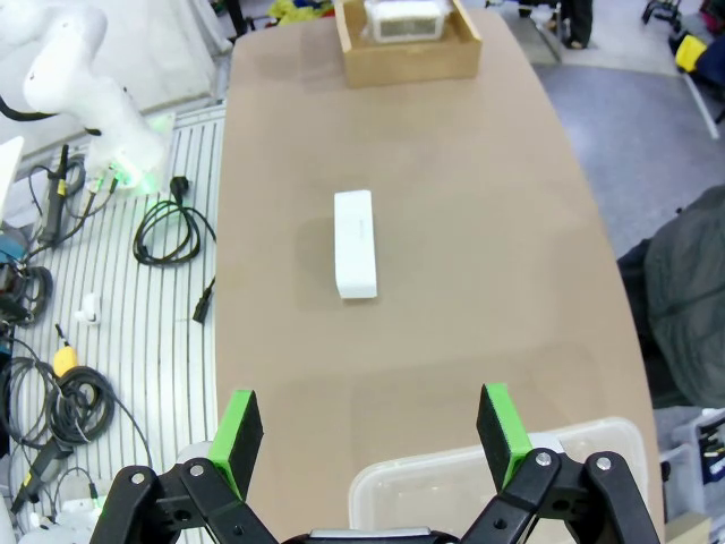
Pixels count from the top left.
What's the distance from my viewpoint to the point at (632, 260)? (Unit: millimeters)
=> ~725 mm
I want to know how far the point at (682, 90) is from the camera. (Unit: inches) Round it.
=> ~74 in
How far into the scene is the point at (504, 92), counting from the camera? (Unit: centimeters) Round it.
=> ~67 cm
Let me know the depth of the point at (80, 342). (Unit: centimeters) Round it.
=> ~70 cm
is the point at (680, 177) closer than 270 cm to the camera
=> Yes
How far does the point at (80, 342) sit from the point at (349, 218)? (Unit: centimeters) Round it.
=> ~62 cm
